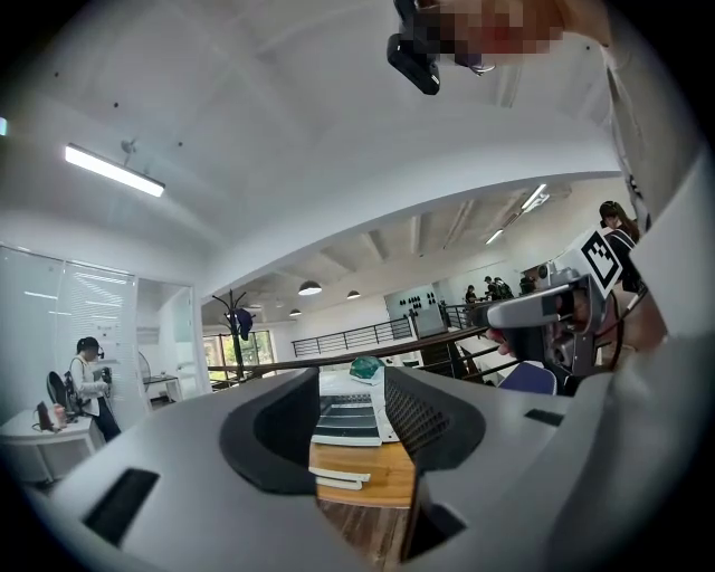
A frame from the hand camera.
In the depth comparison of the oven at (348, 413) and the surface at (248, 239), the closer one is the oven at (348, 413).
The distance from the oven at (348, 413) to the surface at (398, 235) is 5.2 m.
The 3D distance between the surface at (248, 239) and the surface at (336, 312) comes to 5.7 m.
When the surface at (459, 295) and the surface at (235, 283) are compared by camera distance, the farther is the surface at (459, 295).
The surface at (398, 235) is at a depth of 5.2 m.
Between the surface at (305, 274) and the surface at (404, 215), the one lying at greater depth is the surface at (305, 274).
The estimated distance from the surface at (305, 274) to the surface at (459, 295) is 6.0 m.
By my estimate, the surface at (336, 312) is 7.4 m from the camera.
